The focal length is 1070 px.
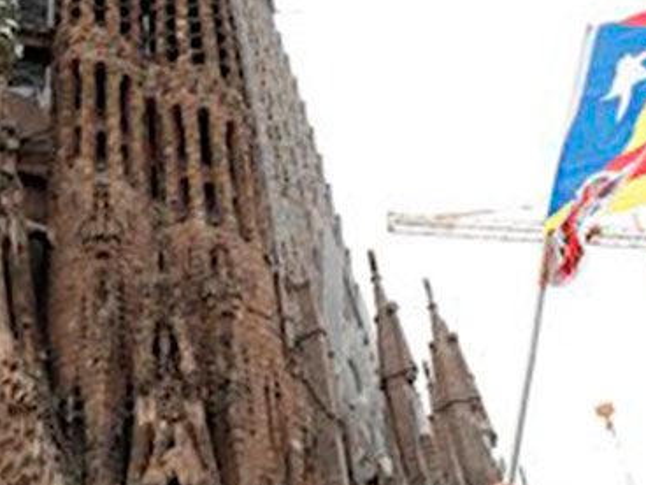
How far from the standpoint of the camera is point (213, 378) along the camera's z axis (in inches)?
912

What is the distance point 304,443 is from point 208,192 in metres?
7.41

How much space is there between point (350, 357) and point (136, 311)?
1987cm

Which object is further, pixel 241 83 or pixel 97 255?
pixel 241 83

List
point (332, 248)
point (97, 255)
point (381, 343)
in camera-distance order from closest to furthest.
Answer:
point (97, 255), point (381, 343), point (332, 248)

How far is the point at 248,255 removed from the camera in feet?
85.8

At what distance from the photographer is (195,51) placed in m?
30.8

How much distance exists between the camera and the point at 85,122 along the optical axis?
27.1 metres

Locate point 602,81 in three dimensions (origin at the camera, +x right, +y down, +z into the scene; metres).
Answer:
(1.48, -0.86, 6.14)

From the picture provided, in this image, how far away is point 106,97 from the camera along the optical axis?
2798 centimetres

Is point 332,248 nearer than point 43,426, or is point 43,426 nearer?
point 43,426

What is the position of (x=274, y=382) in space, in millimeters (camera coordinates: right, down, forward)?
(-1140, 3139, 24036)

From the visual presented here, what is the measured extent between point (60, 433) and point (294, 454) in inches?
198

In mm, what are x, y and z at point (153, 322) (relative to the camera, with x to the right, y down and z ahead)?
(-3728, 1746, 23018)

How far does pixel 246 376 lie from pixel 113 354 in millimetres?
2982

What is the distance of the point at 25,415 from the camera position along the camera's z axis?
20547 mm

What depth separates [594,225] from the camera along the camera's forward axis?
17.1 ft

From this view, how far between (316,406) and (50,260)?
25.9 ft

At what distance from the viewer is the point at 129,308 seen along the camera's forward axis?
2368 cm

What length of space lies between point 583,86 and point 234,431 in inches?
670

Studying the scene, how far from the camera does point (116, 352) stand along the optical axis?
2262cm

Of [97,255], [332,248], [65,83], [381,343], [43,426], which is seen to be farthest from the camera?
[332,248]

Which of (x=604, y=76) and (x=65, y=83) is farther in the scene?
(x=65, y=83)
